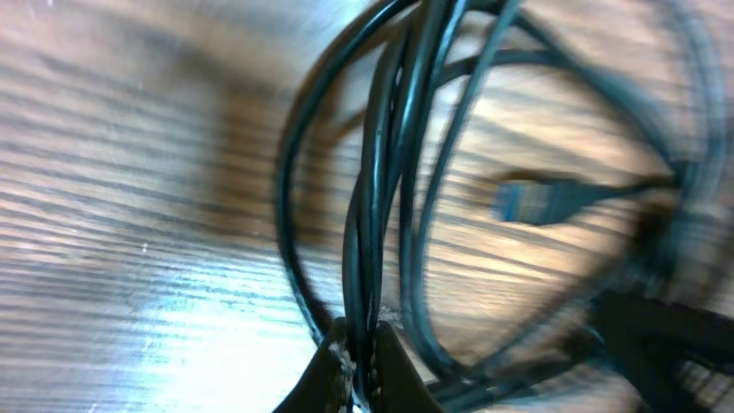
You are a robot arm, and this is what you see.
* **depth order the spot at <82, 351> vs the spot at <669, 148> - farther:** spot at <669, 148>
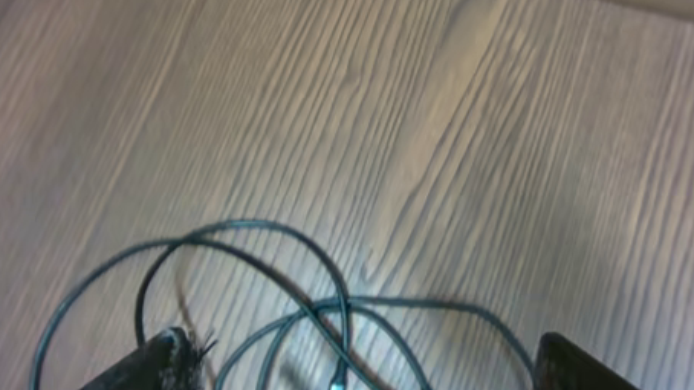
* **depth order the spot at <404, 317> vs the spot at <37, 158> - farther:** spot at <37, 158>
